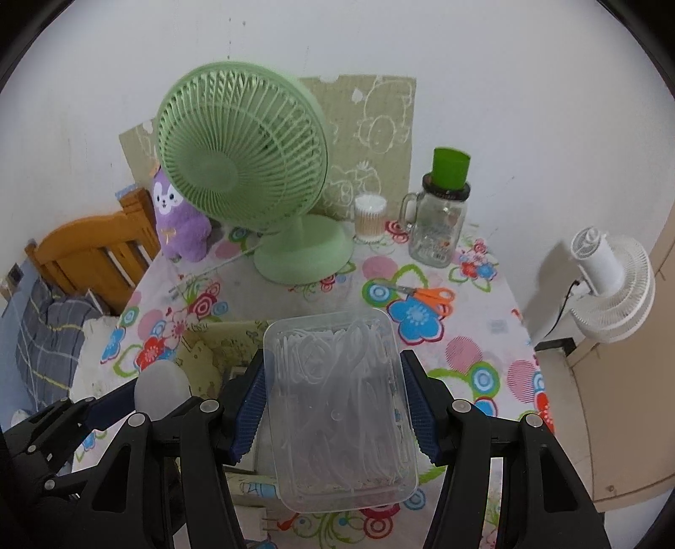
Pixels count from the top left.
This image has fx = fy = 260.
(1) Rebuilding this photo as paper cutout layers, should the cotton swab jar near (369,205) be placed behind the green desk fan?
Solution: Yes.
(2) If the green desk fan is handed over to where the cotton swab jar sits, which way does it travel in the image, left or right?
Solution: Right.
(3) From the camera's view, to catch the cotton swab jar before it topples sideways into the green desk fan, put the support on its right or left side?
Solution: Left.
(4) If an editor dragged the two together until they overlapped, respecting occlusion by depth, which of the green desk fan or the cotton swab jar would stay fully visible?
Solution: The green desk fan.
